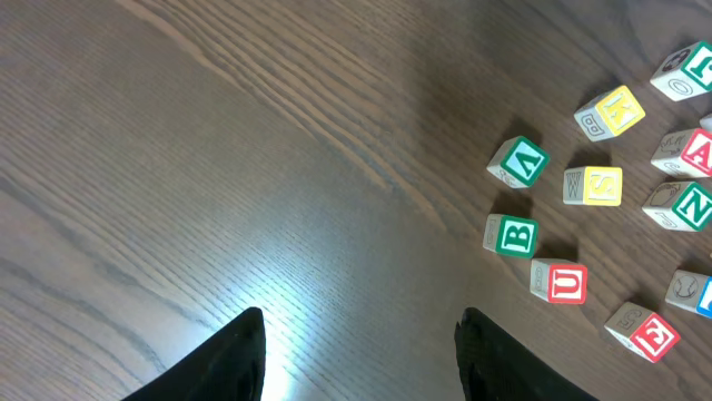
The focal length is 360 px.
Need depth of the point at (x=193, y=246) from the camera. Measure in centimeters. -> 31.4 centimeters
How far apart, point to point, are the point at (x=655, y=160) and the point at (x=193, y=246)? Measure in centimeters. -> 40.4 centimeters
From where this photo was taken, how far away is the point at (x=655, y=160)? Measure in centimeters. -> 30.4 centimeters
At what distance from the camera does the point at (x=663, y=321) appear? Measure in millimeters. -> 281 millimeters
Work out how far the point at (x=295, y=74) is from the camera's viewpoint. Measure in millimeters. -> 313 millimeters
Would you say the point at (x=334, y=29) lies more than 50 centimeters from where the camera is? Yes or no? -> No
